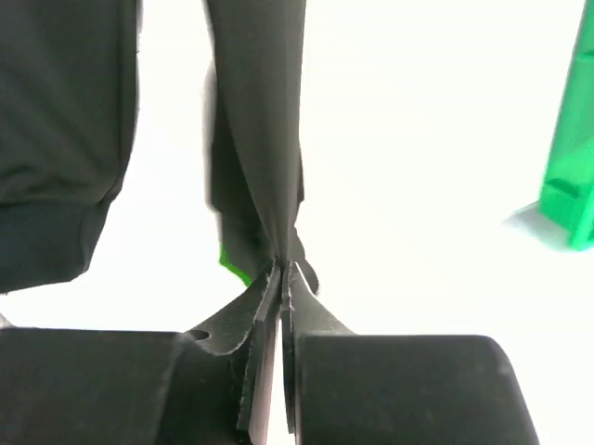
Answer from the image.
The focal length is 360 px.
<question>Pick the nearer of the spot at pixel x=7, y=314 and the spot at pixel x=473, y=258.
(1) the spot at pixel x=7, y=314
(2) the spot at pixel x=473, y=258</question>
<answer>1</answer>
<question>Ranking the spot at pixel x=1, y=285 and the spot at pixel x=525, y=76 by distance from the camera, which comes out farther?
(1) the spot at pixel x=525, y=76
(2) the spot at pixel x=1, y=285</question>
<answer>1</answer>
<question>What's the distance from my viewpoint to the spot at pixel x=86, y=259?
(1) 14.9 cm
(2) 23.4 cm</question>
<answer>2</answer>
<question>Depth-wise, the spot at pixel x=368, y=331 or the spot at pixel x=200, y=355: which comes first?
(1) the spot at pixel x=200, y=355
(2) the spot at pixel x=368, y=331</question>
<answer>1</answer>
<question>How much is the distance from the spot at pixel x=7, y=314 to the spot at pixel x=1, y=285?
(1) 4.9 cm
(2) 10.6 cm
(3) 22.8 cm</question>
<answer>1</answer>
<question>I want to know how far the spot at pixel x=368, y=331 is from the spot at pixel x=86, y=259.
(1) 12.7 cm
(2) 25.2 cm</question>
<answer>2</answer>
